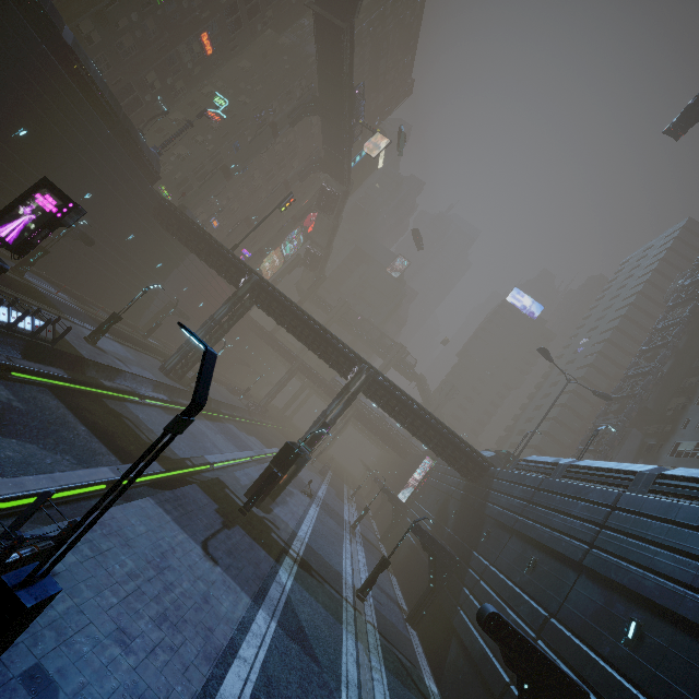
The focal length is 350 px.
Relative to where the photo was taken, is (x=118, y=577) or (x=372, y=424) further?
(x=372, y=424)

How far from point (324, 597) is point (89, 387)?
16135mm

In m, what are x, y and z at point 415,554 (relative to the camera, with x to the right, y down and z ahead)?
(5.55, 17.20, 29.36)

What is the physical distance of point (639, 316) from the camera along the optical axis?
6347 centimetres

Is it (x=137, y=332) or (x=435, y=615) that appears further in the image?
(x=137, y=332)

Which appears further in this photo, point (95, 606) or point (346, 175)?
point (346, 175)

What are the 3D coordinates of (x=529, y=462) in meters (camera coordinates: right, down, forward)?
(12.77, 8.04, 24.84)

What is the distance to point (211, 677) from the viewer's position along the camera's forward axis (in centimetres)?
788

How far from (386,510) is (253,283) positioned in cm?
3570

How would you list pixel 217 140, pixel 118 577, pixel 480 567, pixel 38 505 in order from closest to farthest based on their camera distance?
pixel 38 505
pixel 118 577
pixel 480 567
pixel 217 140

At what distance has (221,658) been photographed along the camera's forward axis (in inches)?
337

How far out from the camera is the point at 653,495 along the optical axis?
1414cm

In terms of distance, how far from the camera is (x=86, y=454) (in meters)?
13.9

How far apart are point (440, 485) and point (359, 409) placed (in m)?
29.1

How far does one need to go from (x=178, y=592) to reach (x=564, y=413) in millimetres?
64240

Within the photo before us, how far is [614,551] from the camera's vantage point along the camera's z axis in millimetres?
13344

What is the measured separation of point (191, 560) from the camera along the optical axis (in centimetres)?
1099

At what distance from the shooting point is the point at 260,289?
3212 cm

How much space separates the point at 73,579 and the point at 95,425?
1093cm

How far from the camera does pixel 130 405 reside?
71.9 ft

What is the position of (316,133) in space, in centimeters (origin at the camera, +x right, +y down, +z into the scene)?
(-627, -4062, 6581)

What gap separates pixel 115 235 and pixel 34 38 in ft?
49.8

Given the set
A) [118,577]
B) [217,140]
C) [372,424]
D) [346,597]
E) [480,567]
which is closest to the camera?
[118,577]
